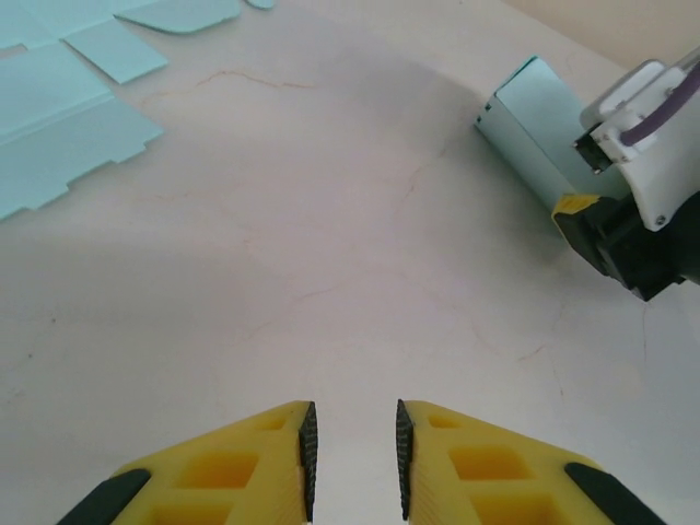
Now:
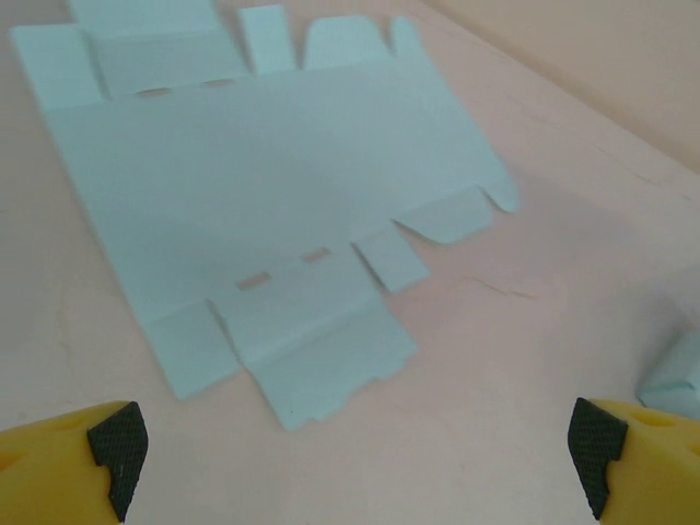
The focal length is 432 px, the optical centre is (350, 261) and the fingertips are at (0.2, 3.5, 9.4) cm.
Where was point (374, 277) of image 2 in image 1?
[98, 70]
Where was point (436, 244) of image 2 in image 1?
[172, 34]
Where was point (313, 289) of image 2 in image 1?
[10, 85]
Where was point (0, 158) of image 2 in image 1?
out of view
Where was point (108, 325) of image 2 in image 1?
out of view
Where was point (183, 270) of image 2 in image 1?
out of view
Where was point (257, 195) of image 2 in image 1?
out of view
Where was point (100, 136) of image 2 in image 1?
out of view
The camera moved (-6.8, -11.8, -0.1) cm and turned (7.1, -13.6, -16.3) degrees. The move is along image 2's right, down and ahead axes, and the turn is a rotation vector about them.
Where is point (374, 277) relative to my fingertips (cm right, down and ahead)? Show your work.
In image 1: (98, 70)
Lens distortion: small
Without the rotation = (98, 70) rotated by (-7.1, 13.6, 16.3) degrees = (274, 103)
Shift in y = 103 - 277 = -174 px
Pixels from centre = 103 - 261 = -158 px
Depth = (focal length * move down - pixels from centre * move ahead) / shift = (432 * (-11.8) - (-158) * (-0.1)) / (-174) = (-5097.6 - 15.8) / (-174) = -5113.4 / (-174) = 29.4 cm
Right of the camera = (x - centre x) * depth / focal length = (374 - 350) * 29.4 / 432 = 1.6 cm
Down from the camera = (y - centre y) * depth / focal length = (277 - 261) * 29.4 / 432 = 1.1 cm
Offset = (right, down, depth) - fingertips = (1.6, 1.1, 29.4) - (0.2, 3.5, 9.4) = (1.4, -2.4, 20.0) cm
If I closed now, would that point be between the fingertips? no
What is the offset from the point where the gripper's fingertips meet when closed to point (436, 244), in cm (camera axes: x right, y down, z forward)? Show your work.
In image 1: (172, 34)
Lens distortion: small
Without the rotation = (172, 34) rotated by (-7.1, 13.6, 16.3) degrees = (343, 85)
Shift in y = 85 - 244 = -159 px
Pixels from centre = 85 - 261 = -176 px
Depth = (focal length * move down - pixels from centre * move ahead) / shift = (432 * (-11.8) - (-176) * (-0.1)) / (-159) = (-5097.6 - 17.6) / (-159) = -5115.2 / (-159) = 32.2 cm
Right of the camera = (x - centre x) * depth / focal length = (436 - 350) * 32.2 / 432 = 6.4 cm
Down from the camera = (y - centre y) * depth / focal length = (244 - 261) * 32.2 / 432 = -1.3 cm
Offset = (right, down, depth) - fingertips = (6.4, -1.3, 32.2) - (0.2, 3.5, 9.4) = (6.2, -4.8, 22.8) cm
If I closed now, would that point be between the fingertips? no
